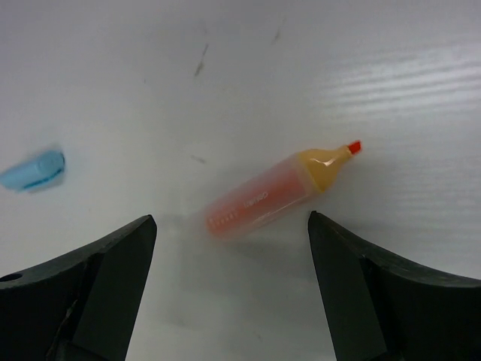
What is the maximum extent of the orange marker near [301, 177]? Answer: I make the orange marker near [301, 177] about 3.7 inches.
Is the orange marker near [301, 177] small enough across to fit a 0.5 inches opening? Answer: No
